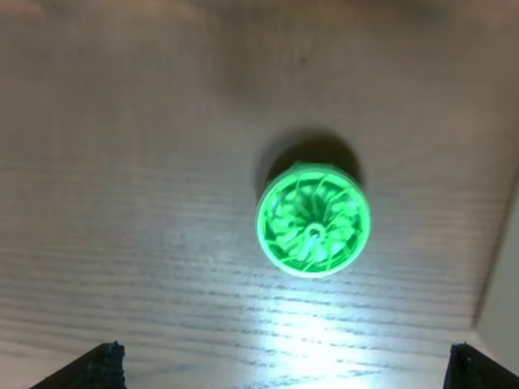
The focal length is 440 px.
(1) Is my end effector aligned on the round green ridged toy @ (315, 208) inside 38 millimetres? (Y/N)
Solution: Y
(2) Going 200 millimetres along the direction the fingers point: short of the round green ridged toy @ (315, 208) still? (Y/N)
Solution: N
